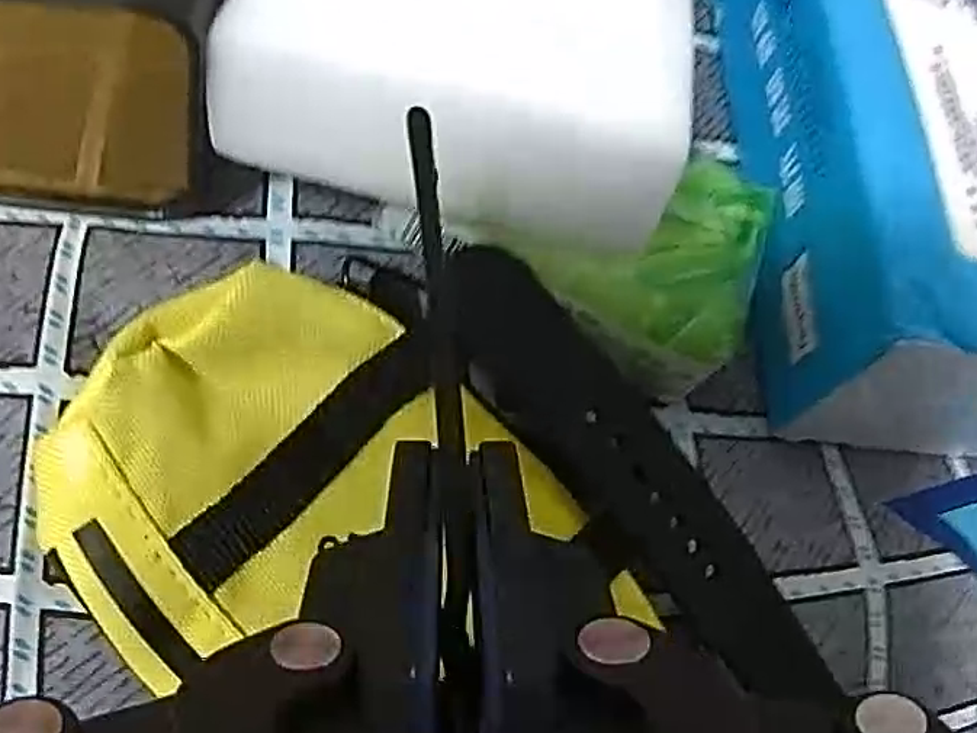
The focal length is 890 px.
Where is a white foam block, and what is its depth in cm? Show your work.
Location: (553, 68)
Opposite edges: (218, 15), (690, 127)
Size in pixels = √((690 - 218)² + (127 - 15)²) = 485 px
Actual size ≈ 7.9 cm
Depth = focal length × actual size / size in pixels = 890 × 7.9 / 485 = 14.5 cm
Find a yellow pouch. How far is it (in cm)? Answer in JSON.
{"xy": [190, 396], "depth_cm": 13.3}
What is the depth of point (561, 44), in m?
0.146
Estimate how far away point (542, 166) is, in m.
0.145
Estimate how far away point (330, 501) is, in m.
0.137
